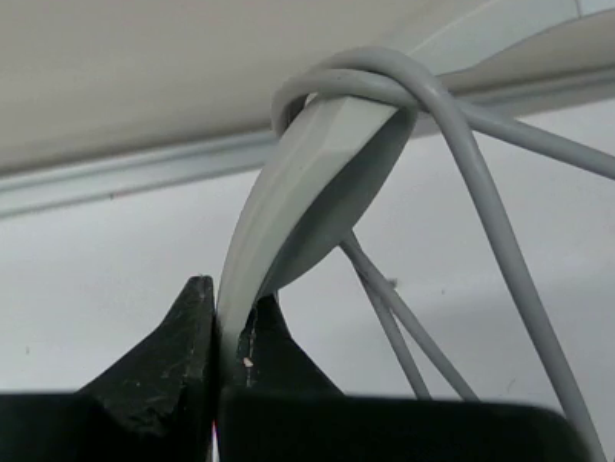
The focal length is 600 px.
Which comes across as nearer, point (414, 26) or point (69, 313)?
point (414, 26)

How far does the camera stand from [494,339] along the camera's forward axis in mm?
546

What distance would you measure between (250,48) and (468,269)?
282 millimetres

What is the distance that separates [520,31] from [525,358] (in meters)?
0.486

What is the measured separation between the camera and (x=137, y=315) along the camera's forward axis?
20.81 inches

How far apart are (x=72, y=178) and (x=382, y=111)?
54.1cm

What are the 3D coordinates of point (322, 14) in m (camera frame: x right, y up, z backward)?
(0.012, 0.179, -0.499)

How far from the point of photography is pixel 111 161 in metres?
0.598

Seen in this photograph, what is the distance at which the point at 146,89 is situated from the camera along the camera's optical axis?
1.724 feet

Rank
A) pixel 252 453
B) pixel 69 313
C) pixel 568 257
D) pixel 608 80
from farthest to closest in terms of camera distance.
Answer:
pixel 608 80 > pixel 568 257 > pixel 69 313 > pixel 252 453

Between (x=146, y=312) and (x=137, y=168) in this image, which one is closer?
(x=146, y=312)

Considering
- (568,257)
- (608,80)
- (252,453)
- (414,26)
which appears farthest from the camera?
(608,80)

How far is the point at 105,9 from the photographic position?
43.0 centimetres

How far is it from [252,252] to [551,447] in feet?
0.270

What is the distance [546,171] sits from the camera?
2.052 ft

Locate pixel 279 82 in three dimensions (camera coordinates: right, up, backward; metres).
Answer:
(-0.027, 0.141, -0.569)

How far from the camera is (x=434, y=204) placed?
0.599 m

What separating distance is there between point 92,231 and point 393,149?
1.623 ft

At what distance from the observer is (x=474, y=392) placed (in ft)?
1.715

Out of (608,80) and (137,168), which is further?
(608,80)

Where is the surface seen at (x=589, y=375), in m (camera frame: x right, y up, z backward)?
(0.243, -0.125, -0.539)

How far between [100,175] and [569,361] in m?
0.470

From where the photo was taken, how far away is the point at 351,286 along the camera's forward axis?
557 mm
